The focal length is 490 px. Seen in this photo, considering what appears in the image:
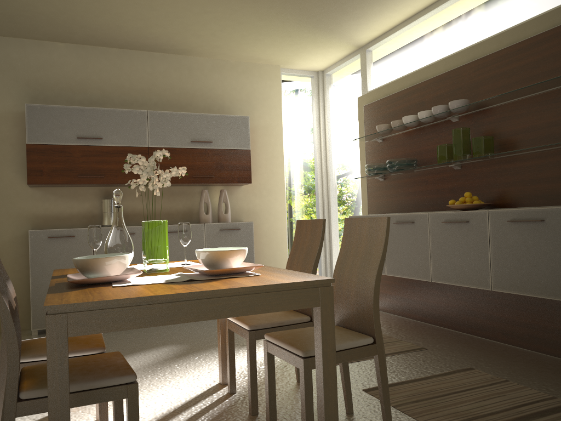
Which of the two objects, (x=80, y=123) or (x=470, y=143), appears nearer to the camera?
(x=470, y=143)

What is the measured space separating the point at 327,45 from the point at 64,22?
9.03ft

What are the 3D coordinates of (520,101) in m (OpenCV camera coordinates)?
(1.76, -0.80, 3.56)

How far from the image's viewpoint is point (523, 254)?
3169 mm

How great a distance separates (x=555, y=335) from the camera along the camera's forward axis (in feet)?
11.0

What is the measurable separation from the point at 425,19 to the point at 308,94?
210 cm

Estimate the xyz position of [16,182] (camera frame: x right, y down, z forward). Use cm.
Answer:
(-269, -29, 496)

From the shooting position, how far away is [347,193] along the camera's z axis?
239 inches

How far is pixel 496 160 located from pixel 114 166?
142 inches

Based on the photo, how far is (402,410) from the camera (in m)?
2.54

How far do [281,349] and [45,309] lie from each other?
1080mm

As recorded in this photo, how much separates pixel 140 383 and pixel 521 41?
3.57 meters

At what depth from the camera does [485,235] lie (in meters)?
3.45

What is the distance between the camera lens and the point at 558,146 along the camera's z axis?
3.11 metres

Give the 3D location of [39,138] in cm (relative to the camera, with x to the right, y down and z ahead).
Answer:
(-236, -70, 475)

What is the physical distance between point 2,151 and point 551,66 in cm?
495

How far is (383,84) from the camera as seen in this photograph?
17.4 ft

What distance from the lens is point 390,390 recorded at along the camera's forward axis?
283 centimetres

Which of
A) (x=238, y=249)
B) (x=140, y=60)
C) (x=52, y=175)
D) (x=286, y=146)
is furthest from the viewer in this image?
(x=286, y=146)

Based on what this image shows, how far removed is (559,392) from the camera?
2.71m

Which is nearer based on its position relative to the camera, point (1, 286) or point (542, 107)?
point (1, 286)

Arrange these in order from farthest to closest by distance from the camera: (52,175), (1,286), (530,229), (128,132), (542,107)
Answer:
(128,132), (52,175), (542,107), (530,229), (1,286)

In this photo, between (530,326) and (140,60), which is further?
(140,60)
